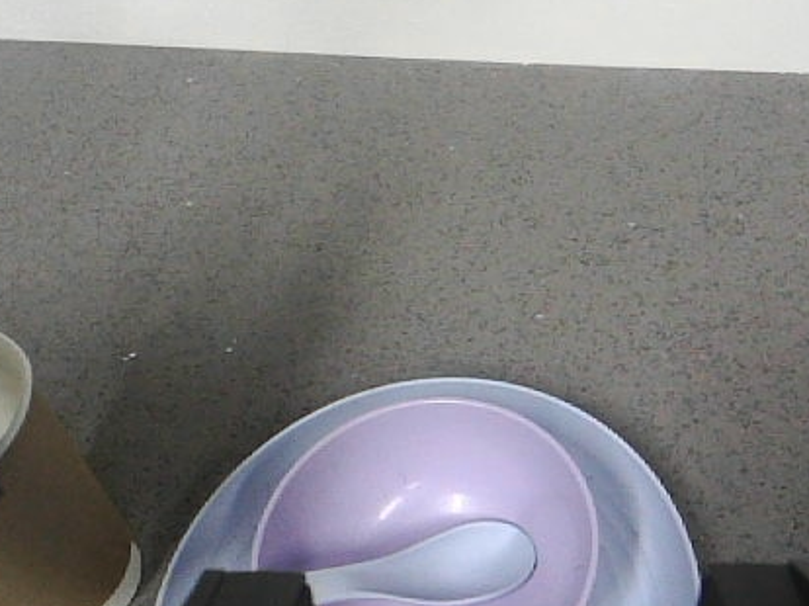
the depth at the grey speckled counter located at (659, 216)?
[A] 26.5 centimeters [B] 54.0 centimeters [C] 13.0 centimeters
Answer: B
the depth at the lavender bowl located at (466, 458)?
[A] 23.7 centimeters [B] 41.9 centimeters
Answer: B
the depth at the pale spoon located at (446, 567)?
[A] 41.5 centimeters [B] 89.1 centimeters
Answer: A
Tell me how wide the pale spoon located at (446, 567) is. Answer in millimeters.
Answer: 26 millimeters
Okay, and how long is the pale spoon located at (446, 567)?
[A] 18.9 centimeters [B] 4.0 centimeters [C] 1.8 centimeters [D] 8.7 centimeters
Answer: D
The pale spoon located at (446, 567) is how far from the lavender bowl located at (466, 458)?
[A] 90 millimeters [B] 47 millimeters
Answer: B
